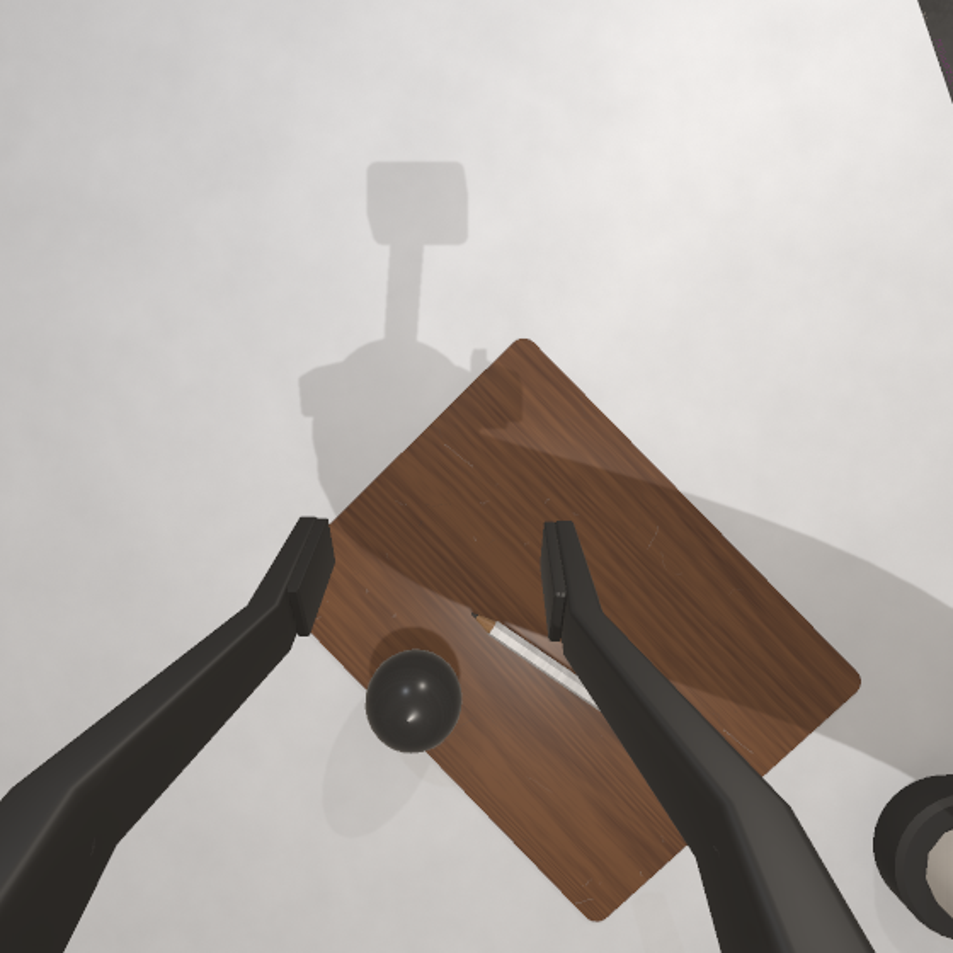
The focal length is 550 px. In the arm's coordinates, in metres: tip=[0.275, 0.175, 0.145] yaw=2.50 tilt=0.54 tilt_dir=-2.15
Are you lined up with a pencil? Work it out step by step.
Pencil: at (535, 657)
Spot straight below the gripper: (478, 489)
Gap right in the picture ≈ 0.037 m
Gap up in the picture ≈ -0.103 m
Picture right, in the arm's axes = (cos(yaw), sin(yaw)) = (cos(2.50), sin(2.50)) = (-0.801, 0.598)
Picture up, in the arm's axes = (-sin(yaw), cos(yaw)) = (-0.598, -0.801)
Move = gap right × picture right + gap up × picture up = 0.037 × (-0.801, 0.598) + (-0.103) × (-0.598, -0.801) = (0.032, 0.105) m
Target = tip + move = (0.275, 0.175) + (0.032, 0.105) = (0.307, 0.280) m
Distance to move = √(0.032² + 0.105²) = 0.110 m
Lined up (within 0.02 m)? 0.110 ≥ 0.02, so no
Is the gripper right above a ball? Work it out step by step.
Ball: at (414, 701)
Spot straight below the gripper: (478, 489)
Gap right in the picture ≈ -0.031 m
Gap up in the picture ≈ -0.114 m
Picture right, in the arm's axes = (cos(yaw), sin(yaw)) = (cos(2.50), sin(2.50)) = (-0.801, 0.598)
Picture up, in the arm's axes = (-sin(yaw), cos(yaw)) = (-0.598, -0.801)
Move = gap right × picture right + gap up × picture up = -0.031 × (-0.801, 0.598) + (-0.114) × (-0.598, -0.801) = (0.093, 0.073) m
Target = tip + move = (0.275, 0.175) + (0.093, 0.073) = (0.368, 0.248) m
Distance to move = √(0.093² + 0.073²) = 0.118 m
Lined up (within 0.02 m)? 0.118 ≥ 0.02, so no
